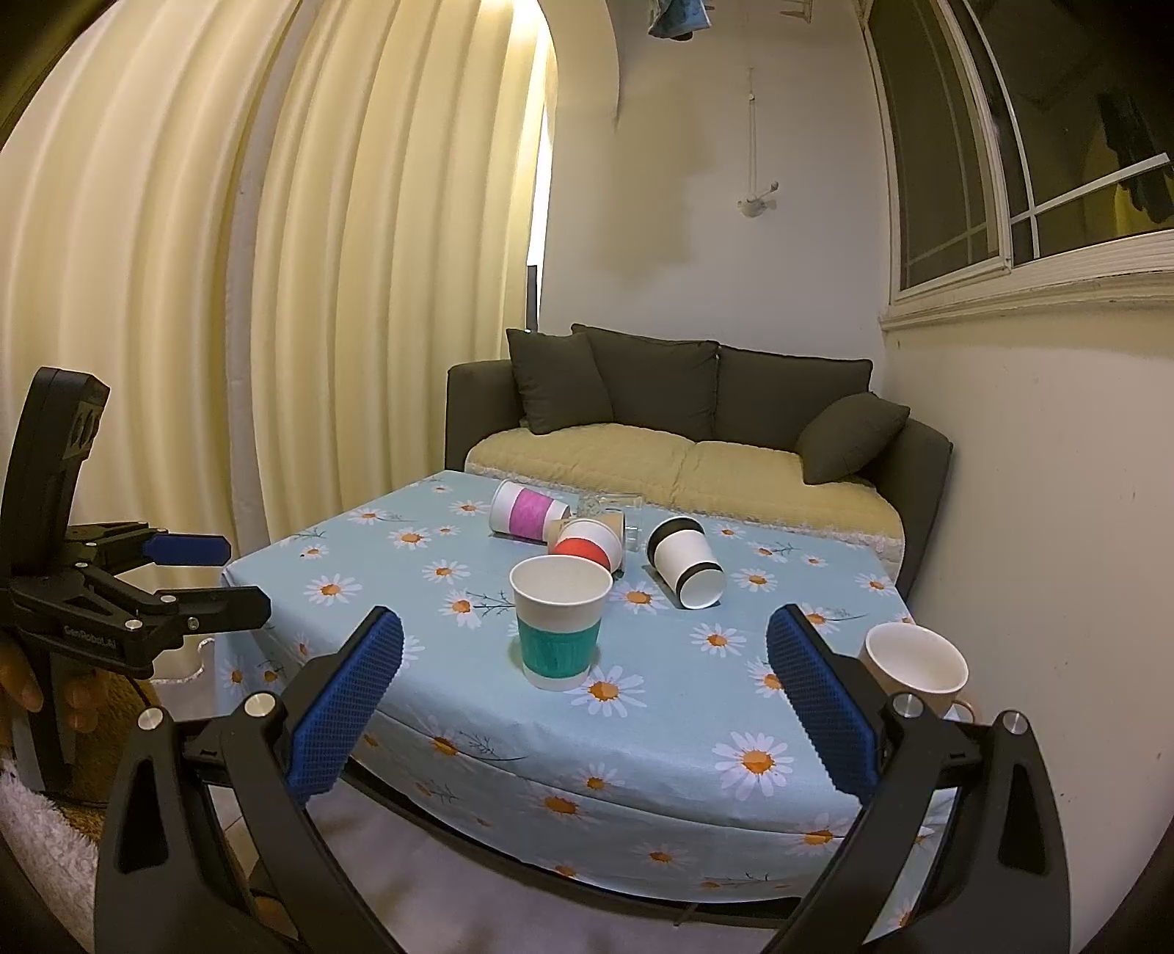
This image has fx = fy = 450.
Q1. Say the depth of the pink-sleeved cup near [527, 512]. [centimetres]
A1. 56.9 centimetres

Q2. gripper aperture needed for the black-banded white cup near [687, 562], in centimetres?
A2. 6.4 centimetres

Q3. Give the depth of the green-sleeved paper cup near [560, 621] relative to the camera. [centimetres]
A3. 29.9 centimetres

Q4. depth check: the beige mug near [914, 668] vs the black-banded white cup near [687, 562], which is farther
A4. The black-banded white cup

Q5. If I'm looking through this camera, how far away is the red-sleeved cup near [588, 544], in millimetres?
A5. 453 millimetres

